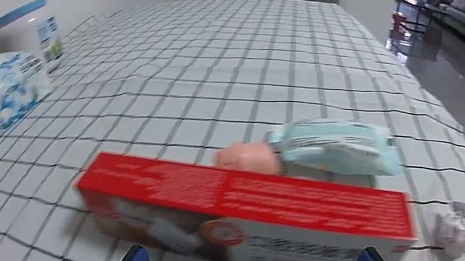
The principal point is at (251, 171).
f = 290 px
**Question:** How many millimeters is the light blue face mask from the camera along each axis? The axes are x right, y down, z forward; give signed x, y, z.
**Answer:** (72, -19, 224)

